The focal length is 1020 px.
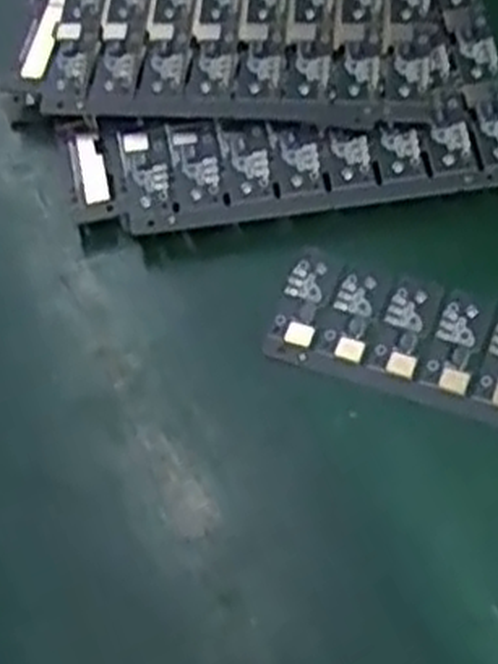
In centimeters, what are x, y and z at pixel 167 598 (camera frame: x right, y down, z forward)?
(-1.7, 5.6, 21.2)

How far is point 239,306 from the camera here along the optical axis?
9.48 inches

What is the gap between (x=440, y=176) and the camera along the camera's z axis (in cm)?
24.8

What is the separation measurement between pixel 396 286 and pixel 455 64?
0.064m

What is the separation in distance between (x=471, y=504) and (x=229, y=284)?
0.077 m

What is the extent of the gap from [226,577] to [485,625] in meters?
0.054

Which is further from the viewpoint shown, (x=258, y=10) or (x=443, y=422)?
(x=258, y=10)

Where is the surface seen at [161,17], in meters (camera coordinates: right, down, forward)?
(-0.023, -0.082, 0.273)

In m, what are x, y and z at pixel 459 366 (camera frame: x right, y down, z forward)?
(0.048, 0.008, 0.230)

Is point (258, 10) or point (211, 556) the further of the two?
point (258, 10)

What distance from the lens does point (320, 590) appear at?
0.689 feet

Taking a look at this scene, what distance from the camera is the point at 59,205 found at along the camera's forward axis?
0.854ft

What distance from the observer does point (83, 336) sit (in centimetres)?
24.2

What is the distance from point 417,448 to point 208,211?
0.076 metres

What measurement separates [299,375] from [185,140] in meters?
0.068

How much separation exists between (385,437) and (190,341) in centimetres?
5.0

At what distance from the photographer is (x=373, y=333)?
23.6cm

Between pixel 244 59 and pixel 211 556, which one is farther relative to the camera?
pixel 244 59

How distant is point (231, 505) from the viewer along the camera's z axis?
0.719 feet

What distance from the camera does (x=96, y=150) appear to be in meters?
0.260

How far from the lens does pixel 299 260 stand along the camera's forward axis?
9.66 inches

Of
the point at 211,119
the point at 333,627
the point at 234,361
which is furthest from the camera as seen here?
the point at 211,119

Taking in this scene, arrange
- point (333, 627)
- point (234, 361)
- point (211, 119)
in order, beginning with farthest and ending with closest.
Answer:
point (211, 119)
point (234, 361)
point (333, 627)
